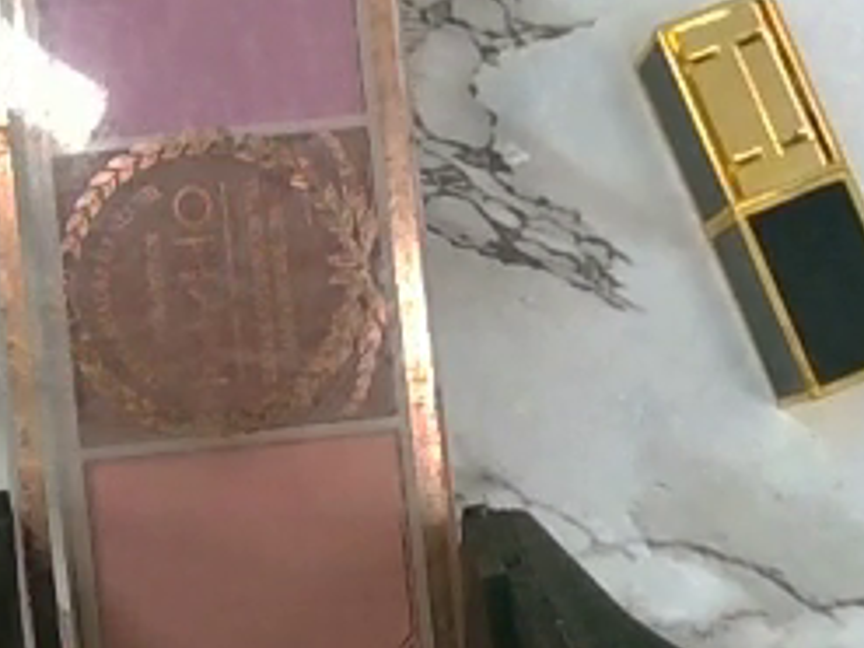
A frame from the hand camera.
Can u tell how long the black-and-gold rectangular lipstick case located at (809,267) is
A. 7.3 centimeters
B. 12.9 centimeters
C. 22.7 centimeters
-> A. 7.3 centimeters
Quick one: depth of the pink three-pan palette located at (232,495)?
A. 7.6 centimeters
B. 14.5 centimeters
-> B. 14.5 centimeters
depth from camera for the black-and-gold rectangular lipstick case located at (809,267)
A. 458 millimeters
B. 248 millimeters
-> B. 248 millimeters
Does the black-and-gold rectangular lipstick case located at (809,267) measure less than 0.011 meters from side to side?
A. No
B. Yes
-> A. No
